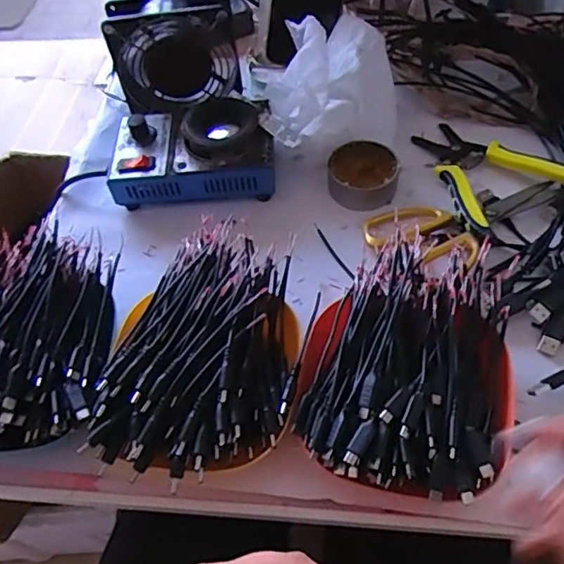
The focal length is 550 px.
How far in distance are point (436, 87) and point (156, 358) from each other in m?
0.388

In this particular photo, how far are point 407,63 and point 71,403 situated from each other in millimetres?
454

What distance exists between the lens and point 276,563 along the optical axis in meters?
0.234

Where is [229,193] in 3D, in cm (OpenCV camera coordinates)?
(-4.9, -8.2, 51.0)

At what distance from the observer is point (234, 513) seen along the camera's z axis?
365mm

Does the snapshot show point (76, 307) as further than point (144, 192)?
No

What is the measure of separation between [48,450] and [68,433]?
1.7 cm

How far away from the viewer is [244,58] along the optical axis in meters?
0.613

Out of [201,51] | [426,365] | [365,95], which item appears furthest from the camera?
[201,51]

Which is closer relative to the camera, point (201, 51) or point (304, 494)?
point (304, 494)

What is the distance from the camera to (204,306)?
0.390 metres

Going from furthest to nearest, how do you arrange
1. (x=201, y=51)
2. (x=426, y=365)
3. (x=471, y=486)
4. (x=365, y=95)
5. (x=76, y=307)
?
(x=201, y=51) → (x=365, y=95) → (x=76, y=307) → (x=426, y=365) → (x=471, y=486)

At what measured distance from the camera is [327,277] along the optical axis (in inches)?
18.30

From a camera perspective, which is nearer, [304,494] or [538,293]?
[304,494]

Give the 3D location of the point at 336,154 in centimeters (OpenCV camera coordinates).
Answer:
(5.1, -11.9, 51.1)

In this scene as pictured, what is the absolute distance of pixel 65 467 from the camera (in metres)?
0.366

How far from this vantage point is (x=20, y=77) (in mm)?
1567

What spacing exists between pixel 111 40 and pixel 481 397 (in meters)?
0.446

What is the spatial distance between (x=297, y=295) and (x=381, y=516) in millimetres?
178

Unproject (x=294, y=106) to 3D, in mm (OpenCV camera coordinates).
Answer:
(12, -170, 531)

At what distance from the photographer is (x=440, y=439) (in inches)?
12.97

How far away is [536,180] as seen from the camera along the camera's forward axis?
1.614ft

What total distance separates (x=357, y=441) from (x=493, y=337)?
126 millimetres
